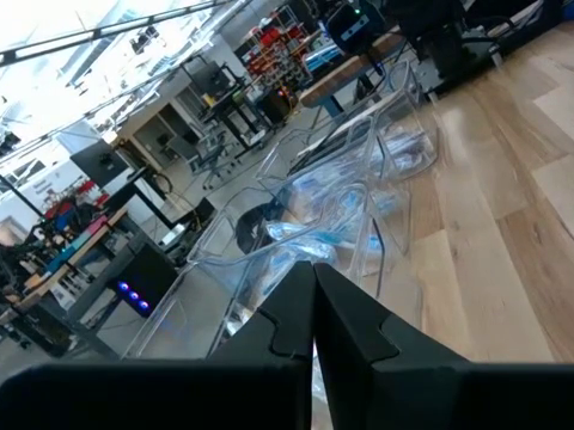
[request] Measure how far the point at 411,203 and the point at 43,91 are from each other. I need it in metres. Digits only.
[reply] 5.197
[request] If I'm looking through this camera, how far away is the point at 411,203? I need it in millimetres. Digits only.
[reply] 443
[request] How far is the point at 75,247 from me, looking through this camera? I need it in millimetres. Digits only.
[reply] 3421
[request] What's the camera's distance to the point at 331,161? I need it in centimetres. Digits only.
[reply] 56.9
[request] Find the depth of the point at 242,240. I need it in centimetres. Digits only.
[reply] 68.3
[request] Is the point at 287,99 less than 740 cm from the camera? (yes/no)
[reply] yes
